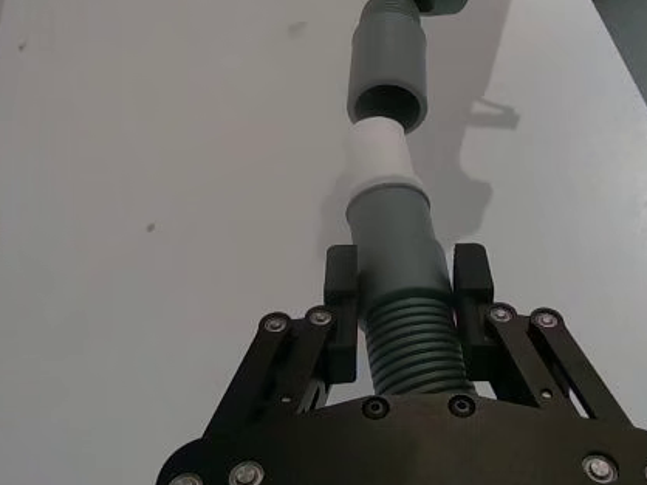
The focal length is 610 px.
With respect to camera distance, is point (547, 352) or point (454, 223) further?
point (454, 223)

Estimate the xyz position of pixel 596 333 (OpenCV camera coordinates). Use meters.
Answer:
(0.123, 0.041, 0.266)

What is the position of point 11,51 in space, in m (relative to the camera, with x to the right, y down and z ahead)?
(-0.244, -0.150, 0.492)

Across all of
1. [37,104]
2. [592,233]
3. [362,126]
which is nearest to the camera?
[362,126]

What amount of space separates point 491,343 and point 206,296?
211 mm

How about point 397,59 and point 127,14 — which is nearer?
point 397,59

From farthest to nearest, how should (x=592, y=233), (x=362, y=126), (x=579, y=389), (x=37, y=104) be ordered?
(x=37, y=104) → (x=592, y=233) → (x=362, y=126) → (x=579, y=389)

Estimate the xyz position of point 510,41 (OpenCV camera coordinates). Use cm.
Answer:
(11.5, -12.4, 35.9)

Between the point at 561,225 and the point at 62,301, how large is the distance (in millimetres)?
275

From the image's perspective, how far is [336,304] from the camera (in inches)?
6.49

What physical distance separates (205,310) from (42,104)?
227 millimetres

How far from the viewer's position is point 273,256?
0.334 m

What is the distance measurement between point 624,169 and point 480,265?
178 mm

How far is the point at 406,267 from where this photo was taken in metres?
0.165

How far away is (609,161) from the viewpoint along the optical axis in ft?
0.990

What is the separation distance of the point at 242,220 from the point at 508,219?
5.78 inches

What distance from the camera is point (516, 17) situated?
36.8cm

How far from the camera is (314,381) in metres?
0.146

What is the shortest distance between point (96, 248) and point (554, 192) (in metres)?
0.261

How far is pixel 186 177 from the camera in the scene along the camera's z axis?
37.7 centimetres

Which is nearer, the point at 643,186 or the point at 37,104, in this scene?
the point at 643,186

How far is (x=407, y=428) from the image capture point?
0.116m

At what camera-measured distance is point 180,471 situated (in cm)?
11.4
